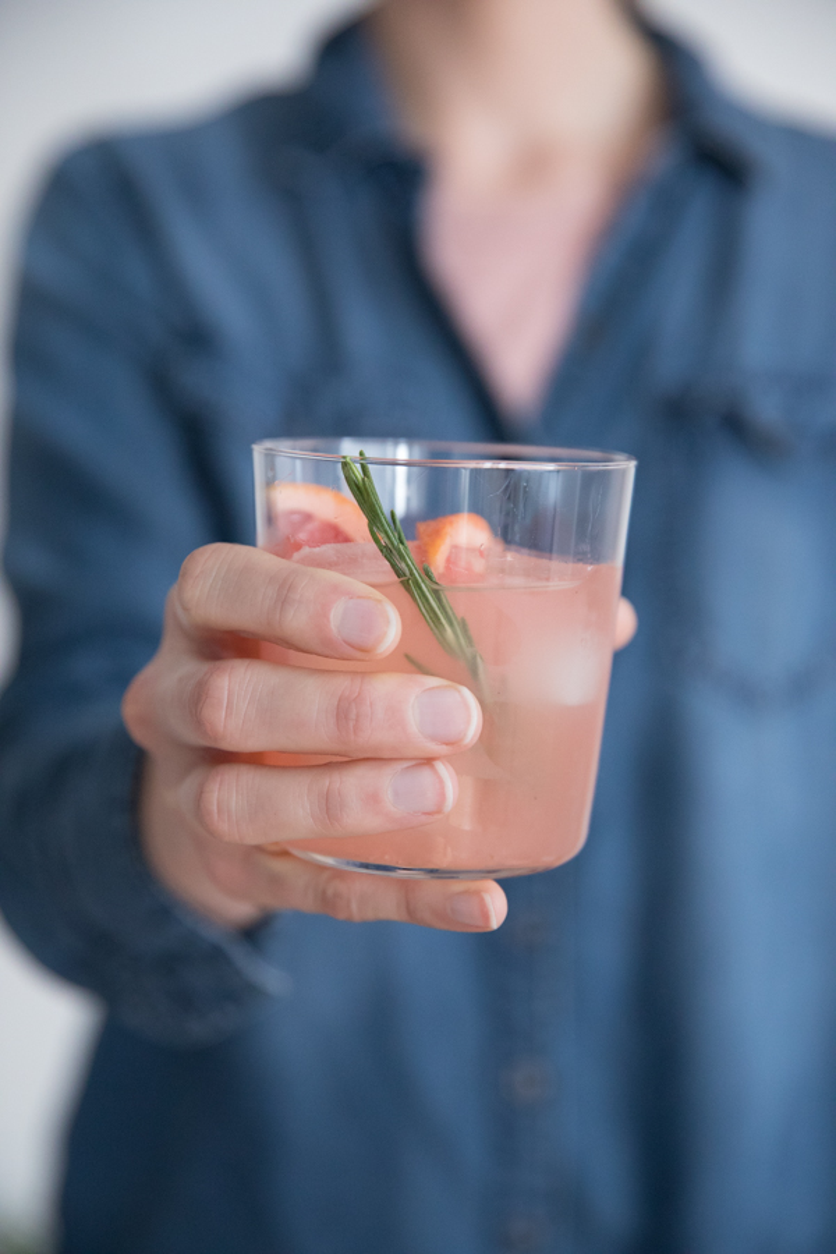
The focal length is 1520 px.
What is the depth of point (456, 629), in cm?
33.9
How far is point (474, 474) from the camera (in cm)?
33.9
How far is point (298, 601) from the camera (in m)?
0.33
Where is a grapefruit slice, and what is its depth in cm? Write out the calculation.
Location: (312, 519)
Endpoints: (271, 514), (367, 524)
Span in pixels = √((367 - 271)² + (524 - 514)²) = 97 px
Physical span ≈ 2.2 cm
Depth = focal length · physical span / span in pixels = 1520 · 2.2 / 97 = 34.5 cm
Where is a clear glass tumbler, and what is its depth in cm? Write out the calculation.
Location: (471, 622)
Endpoints: (421, 442), (538, 868)
Span in pixels = √((538 - 421)² + (868 - 442)²) = 442 px
Physical span ≈ 10.1 cm
Depth = focal length · physical span / span in pixels = 1520 · 10.1 / 442 = 34.7 cm
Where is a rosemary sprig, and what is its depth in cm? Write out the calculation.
Location: (413, 571)
Endpoints: (343, 457), (485, 694)
Span in pixels = √((485 - 343)² + (694 - 457)²) = 276 px
Physical span ≈ 6.1 cm
Depth = focal length · physical span / span in pixels = 1520 · 6.1 / 276 = 33.6 cm
